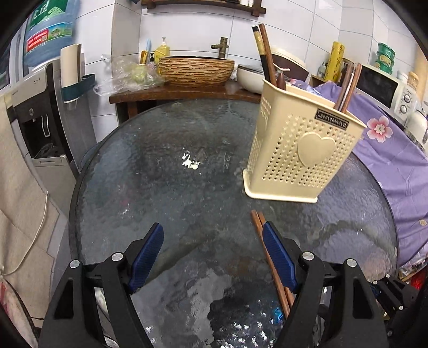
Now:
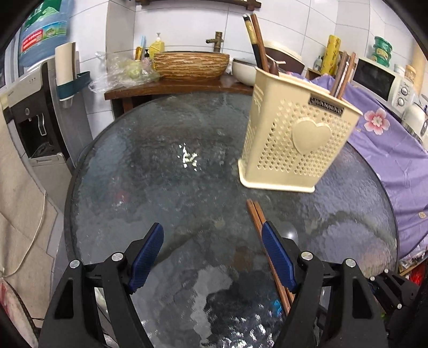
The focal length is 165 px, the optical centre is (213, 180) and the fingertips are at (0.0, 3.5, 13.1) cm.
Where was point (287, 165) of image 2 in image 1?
[292, 177]
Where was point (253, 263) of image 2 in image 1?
[256, 273]
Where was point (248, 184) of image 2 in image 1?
[253, 195]
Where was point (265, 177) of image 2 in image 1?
[269, 188]
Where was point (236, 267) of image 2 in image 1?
[239, 276]
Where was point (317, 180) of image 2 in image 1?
[320, 191]
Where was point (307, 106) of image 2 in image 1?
[313, 120]
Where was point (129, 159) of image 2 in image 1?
[134, 167]
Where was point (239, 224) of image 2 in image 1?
[243, 234]
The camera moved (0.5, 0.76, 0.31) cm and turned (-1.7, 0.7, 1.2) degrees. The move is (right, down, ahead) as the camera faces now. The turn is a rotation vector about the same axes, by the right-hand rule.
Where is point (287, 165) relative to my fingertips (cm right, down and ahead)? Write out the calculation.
In image 1: (292, 177)
Lens distortion: small
With the camera's turn undone = (292, 177) rotated by (1.7, -0.7, -1.2) degrees = (289, 171)
Disparity in y = 171 - 165 = 6 px, too small to triangulate
Depth by eye ≈ 20.7 cm
Right of the camera ≈ 10.0 cm
Down from the camera ≈ -2.0 cm
Offset = (right, down, depth) - fingertips = (10.0, -2.0, 20.7) - (0.0, 3.5, 13.1) = (10.0, -5.5, 7.6) cm
Would the fingertips close on that exact spot? no
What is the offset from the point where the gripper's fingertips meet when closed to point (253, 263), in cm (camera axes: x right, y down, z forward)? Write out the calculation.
In image 1: (256, 273)
Lens distortion: too large to triangulate
Depth by eye ≈ 16.1 cm
Right of the camera ≈ 4.3 cm
Down from the camera ≈ 9.2 cm
Offset = (right, down, depth) - fingertips = (4.3, 9.2, 16.1) - (0.0, 3.5, 13.1) = (4.3, 5.7, 3.0) cm
Would the fingertips close on that exact spot? no
